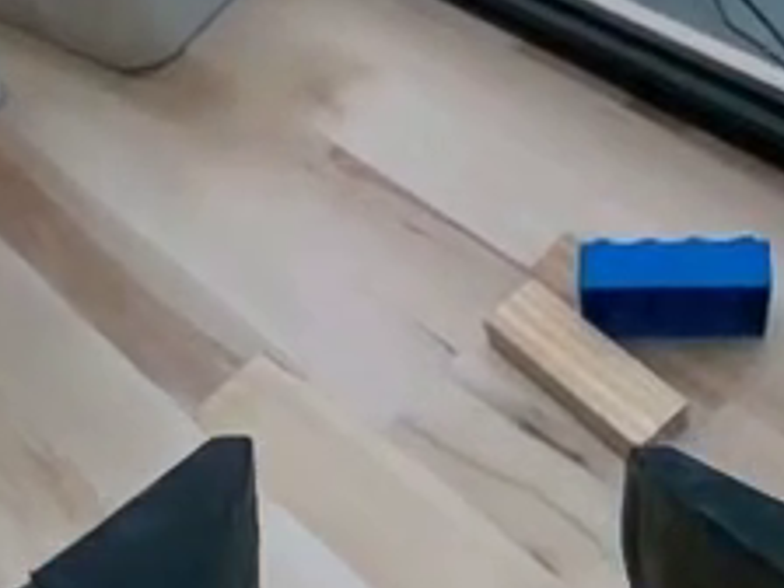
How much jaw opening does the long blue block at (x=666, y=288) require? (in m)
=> 0.034 m
